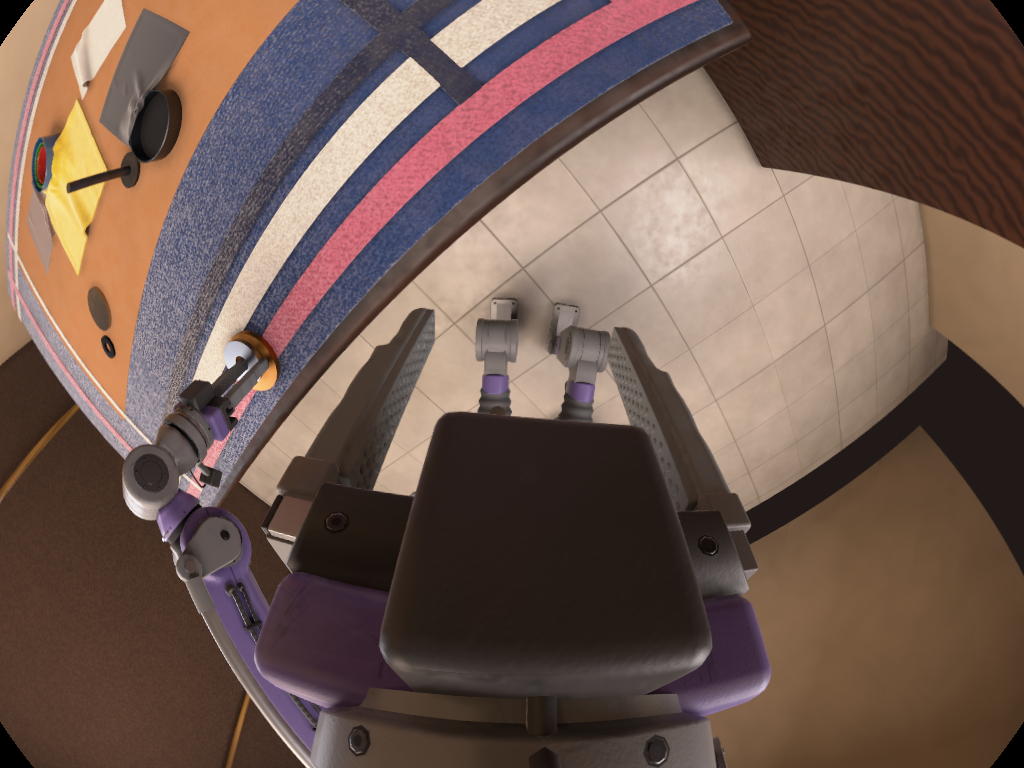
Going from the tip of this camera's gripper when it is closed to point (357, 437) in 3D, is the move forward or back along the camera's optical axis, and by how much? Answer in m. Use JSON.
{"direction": "back", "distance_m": 0.078}

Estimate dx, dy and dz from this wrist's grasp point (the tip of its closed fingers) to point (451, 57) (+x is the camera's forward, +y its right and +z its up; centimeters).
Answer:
(9.5, -6.5, 30.0)

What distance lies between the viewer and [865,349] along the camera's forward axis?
117.8cm

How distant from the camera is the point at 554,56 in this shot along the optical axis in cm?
26.0

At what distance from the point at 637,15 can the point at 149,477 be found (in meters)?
0.67

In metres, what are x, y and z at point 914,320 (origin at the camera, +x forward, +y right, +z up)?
(1.055, 2.058, 0.325)

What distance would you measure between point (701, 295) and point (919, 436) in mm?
2271

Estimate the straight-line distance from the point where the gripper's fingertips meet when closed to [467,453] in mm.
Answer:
127

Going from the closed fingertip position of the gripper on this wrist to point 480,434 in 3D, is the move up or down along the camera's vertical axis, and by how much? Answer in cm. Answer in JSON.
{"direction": "down", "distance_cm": 3.0}

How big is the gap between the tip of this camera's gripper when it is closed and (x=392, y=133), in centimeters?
30.8

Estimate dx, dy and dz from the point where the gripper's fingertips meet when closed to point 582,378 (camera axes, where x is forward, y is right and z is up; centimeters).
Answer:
(64.3, 15.1, -1.1)

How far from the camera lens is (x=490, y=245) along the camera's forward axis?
1.08 m

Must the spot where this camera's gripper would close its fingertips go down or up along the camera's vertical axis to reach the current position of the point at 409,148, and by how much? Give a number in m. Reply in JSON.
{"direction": "up", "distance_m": 0.222}

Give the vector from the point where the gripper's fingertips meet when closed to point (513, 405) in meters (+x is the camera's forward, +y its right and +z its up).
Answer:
(1.242, 0.001, -0.105)

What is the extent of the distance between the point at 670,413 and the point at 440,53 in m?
0.39

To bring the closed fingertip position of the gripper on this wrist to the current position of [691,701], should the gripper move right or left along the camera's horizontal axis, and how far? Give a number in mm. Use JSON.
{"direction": "right", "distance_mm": 20}

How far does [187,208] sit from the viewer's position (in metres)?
0.34

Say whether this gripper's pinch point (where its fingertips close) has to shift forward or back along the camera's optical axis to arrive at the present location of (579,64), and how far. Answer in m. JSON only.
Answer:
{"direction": "forward", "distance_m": 0.100}

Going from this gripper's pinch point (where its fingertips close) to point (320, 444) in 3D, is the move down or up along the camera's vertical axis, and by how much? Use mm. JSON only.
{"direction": "down", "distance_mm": 39}

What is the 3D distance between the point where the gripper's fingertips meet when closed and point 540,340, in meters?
1.10
